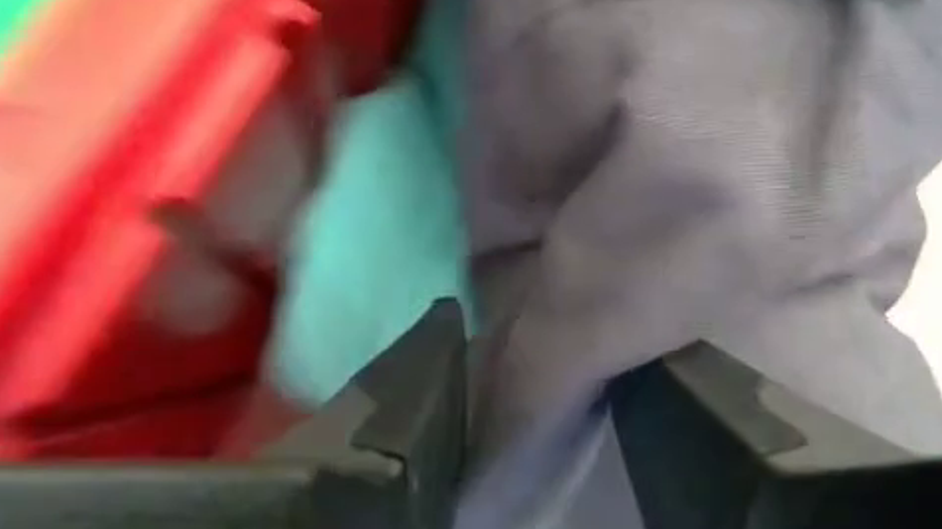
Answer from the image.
Q1. Move the end effector until it points at the grey garment at (x=552, y=312) — how far in each direction, sideways and vertical?
A1. The gripper is lined up with the grey garment at (x=552, y=312) once it moves 0.001 meters to the right and 0.014 meters up.

